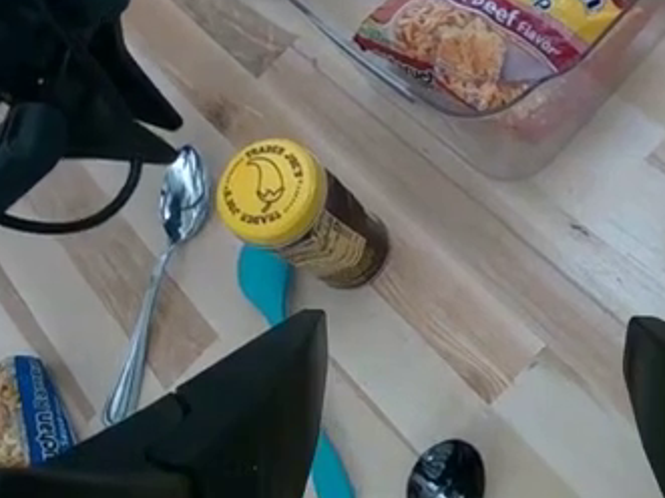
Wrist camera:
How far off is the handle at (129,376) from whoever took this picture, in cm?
Approximately 40.5 cm.
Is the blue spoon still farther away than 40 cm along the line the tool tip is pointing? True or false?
False.
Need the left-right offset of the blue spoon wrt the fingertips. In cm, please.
10.8 cm left.
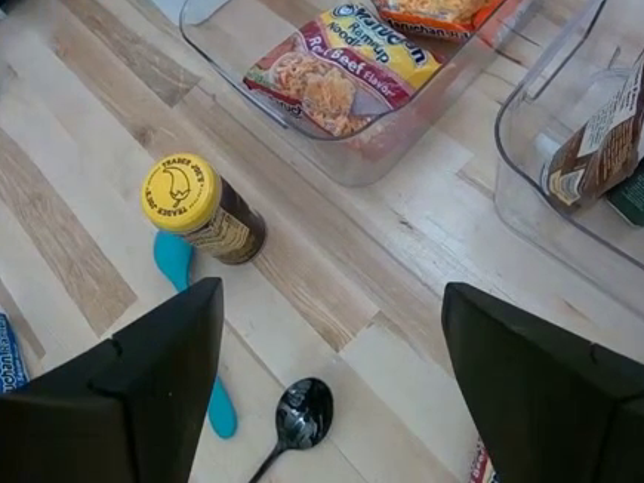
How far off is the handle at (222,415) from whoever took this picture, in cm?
Approximately 34.3 cm.
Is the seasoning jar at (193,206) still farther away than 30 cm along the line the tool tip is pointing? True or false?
False.
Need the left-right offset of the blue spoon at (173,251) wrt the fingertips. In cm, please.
10.5 cm left.
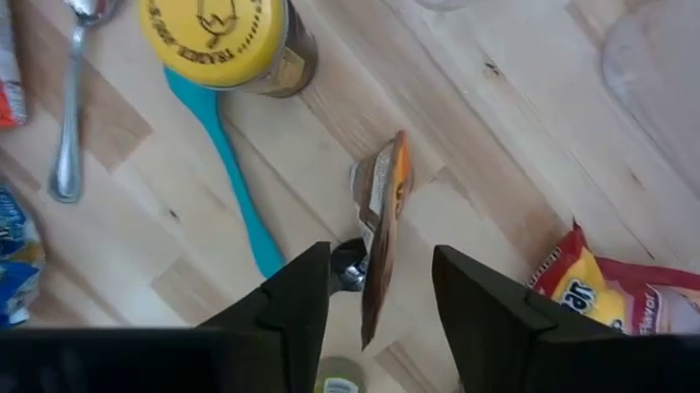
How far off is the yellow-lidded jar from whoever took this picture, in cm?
Approximately 11.9 cm.
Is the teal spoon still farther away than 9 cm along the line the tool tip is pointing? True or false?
True.
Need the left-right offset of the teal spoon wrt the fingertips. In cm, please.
10.4 cm left.
